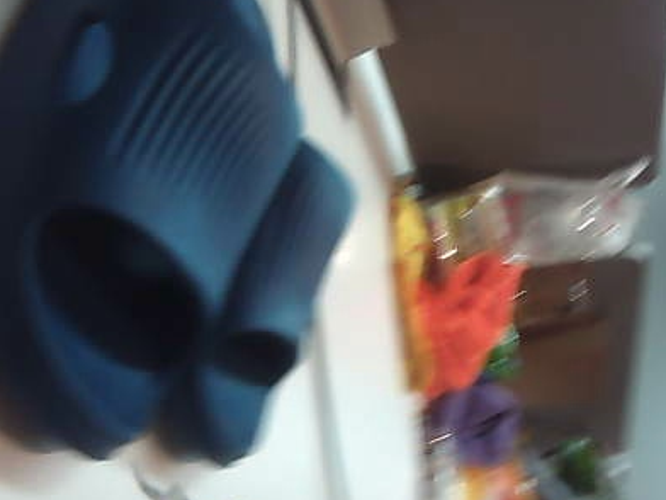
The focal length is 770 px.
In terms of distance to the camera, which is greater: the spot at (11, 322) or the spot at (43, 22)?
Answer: I'd go with the spot at (43, 22).
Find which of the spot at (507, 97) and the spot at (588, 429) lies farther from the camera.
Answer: The spot at (588, 429) is the farther one.
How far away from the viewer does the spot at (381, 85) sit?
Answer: 0.927 metres, roughly.
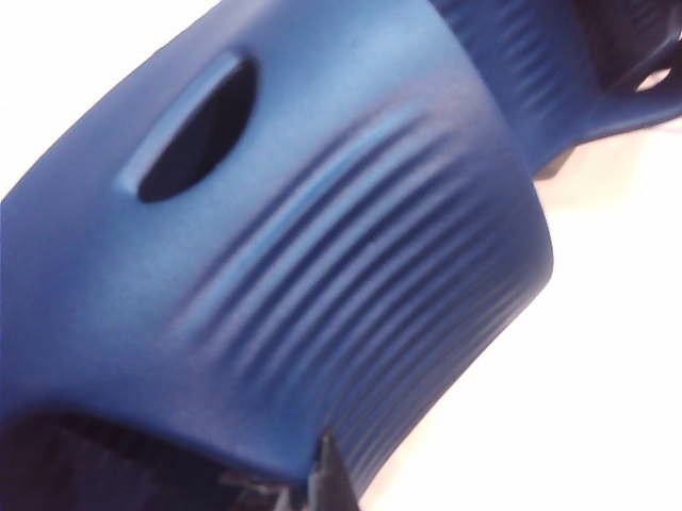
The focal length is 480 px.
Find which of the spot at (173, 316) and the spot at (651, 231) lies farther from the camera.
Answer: The spot at (651, 231) is the farther one.
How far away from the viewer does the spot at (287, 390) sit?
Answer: 0.095 metres, roughly.
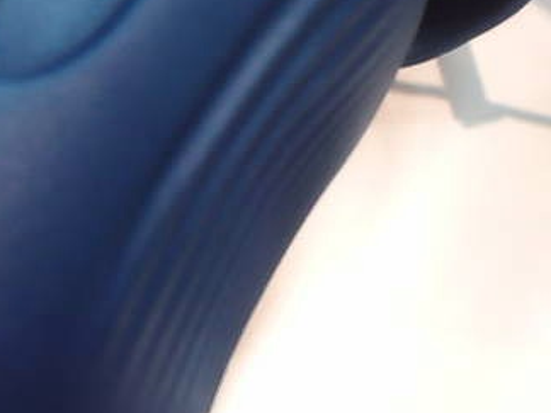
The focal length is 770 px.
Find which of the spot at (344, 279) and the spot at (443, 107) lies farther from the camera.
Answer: The spot at (443, 107) is the farther one.
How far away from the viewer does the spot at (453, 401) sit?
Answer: 0.240 metres, roughly.
